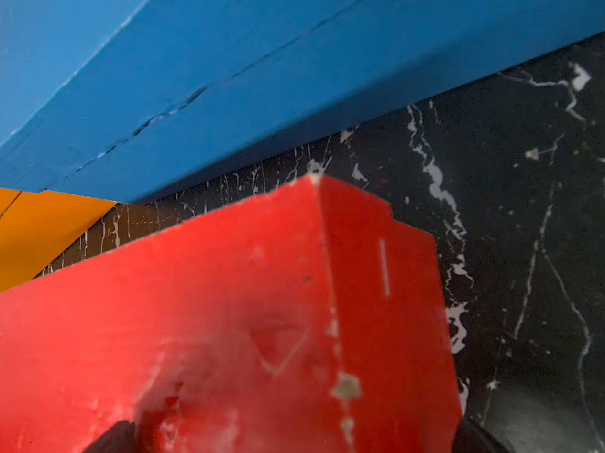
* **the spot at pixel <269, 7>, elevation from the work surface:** 9.0 cm.
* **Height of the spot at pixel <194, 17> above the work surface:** 10.1 cm.
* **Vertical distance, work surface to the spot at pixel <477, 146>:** 0.0 cm.
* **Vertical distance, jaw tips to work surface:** 8.4 cm.
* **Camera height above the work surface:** 16.5 cm.
